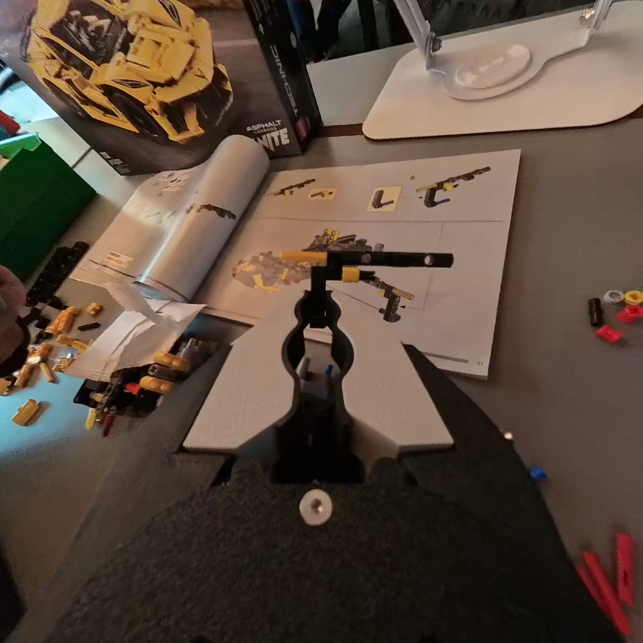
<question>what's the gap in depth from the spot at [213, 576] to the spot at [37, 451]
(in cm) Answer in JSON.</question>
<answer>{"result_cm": 21.7}</answer>
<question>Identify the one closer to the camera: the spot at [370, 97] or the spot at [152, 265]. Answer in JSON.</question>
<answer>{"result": "spot at [152, 265]"}</answer>
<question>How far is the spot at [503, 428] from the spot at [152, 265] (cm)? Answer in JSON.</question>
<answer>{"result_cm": 29.6}</answer>
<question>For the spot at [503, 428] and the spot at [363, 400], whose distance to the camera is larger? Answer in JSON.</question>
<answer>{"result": "spot at [503, 428]"}</answer>
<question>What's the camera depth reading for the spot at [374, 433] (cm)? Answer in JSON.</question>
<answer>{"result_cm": 6.6}</answer>
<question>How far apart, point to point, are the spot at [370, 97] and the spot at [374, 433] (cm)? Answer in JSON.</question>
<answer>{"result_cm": 40.1}</answer>
